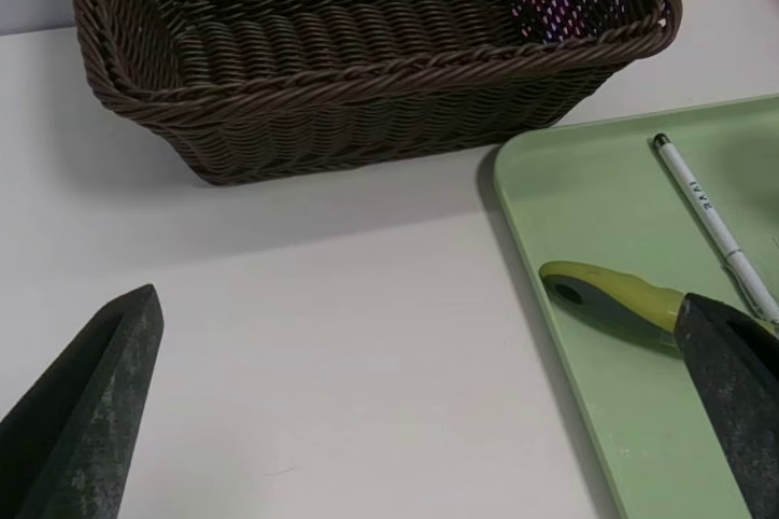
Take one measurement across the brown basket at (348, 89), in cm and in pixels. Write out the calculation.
Actual span ≈ 26.3 cm
Edges: (85, 62), (629, 62)
Span in pixels = 629 − 85 = 544 px
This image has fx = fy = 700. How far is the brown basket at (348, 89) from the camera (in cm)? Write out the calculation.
Depth = focal length × actual span / span in pixels = 700 × 26.3 / 544 = 33.8 cm
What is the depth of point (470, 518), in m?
0.32
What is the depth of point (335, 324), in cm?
37.1
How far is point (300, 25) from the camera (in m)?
0.46
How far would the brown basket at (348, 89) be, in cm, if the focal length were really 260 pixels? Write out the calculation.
Depth = focal length × actual span / span in pixels = 260 × 26.3 / 544 = 12.6 cm
